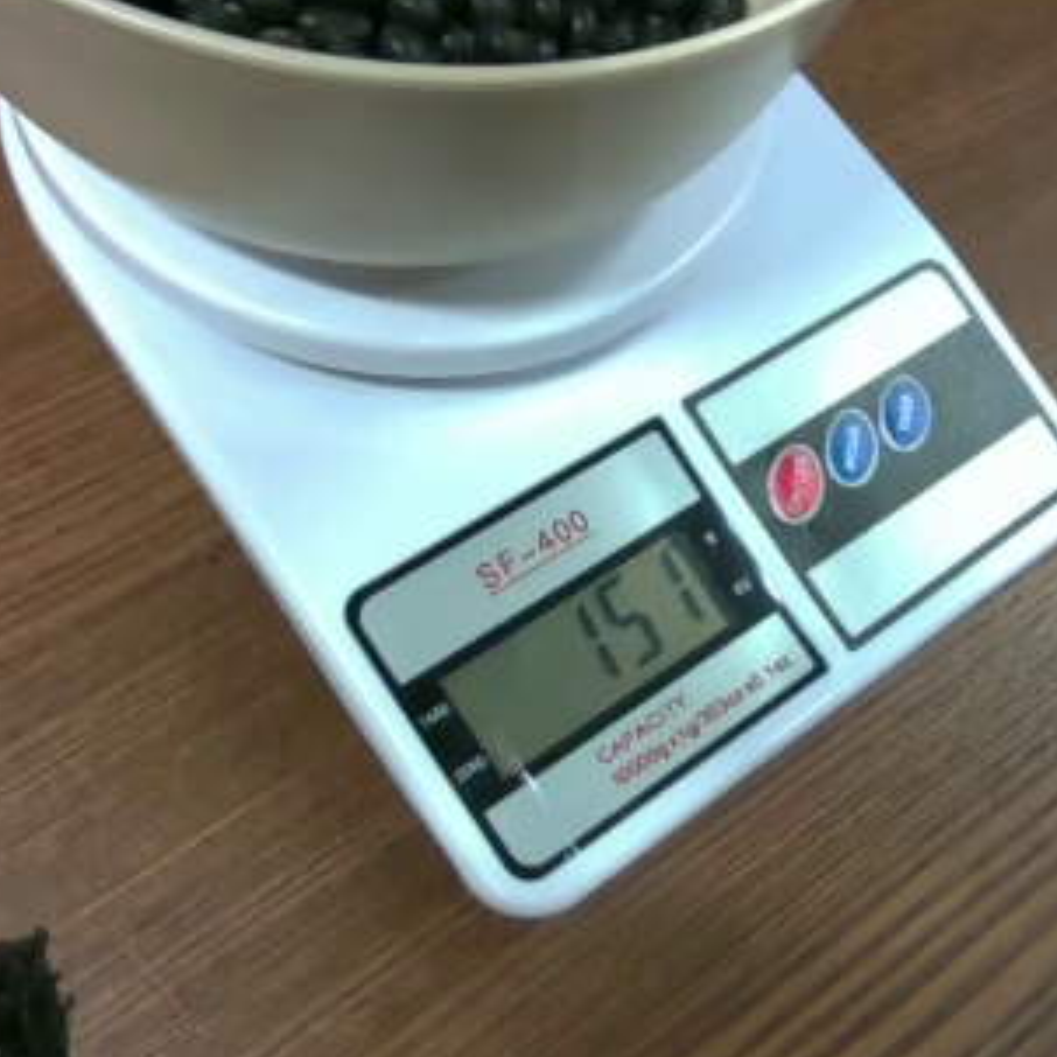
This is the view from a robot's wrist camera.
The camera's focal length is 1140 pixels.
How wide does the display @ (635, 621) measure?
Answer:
2.0cm.
